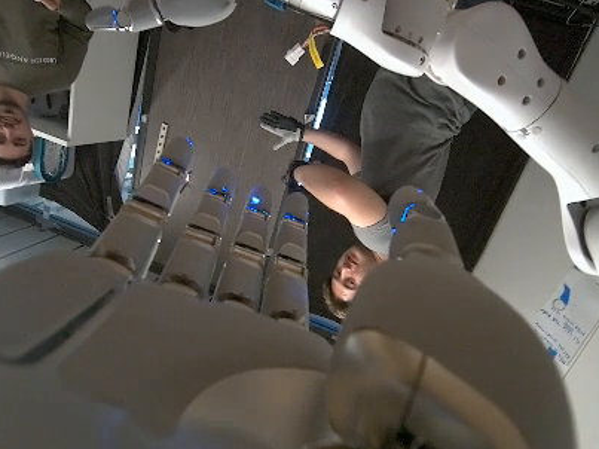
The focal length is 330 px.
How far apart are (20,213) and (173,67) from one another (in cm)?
159.3

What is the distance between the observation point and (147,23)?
0.296 metres

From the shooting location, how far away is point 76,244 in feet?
8.034

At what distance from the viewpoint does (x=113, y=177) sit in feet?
7.528

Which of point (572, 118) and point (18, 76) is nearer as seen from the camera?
point (572, 118)

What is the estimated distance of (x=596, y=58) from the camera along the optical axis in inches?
60.71

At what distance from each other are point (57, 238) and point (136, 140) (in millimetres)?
945

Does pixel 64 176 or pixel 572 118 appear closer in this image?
pixel 572 118

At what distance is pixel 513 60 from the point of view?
0.966 feet

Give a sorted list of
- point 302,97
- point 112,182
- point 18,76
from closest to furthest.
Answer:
1. point 18,76
2. point 302,97
3. point 112,182

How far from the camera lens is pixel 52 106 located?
6.355 feet

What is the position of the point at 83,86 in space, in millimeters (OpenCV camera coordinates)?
(-1156, -681, 1768)

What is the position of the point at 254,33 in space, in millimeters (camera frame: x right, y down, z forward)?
(-260, -1029, 1928)

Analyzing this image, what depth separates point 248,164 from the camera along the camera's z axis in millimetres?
2116

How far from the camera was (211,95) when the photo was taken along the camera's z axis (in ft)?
6.756

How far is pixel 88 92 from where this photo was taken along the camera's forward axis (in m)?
1.808

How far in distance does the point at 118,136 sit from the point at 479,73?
2.329 meters

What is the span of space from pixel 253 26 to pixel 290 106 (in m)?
0.463

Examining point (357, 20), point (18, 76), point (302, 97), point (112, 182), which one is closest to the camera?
point (357, 20)

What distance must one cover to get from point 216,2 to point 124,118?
2180mm

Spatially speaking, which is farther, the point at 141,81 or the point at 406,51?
the point at 141,81

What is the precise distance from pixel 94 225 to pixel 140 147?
2.119 ft

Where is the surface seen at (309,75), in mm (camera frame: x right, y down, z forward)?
(61, -810, 1941)
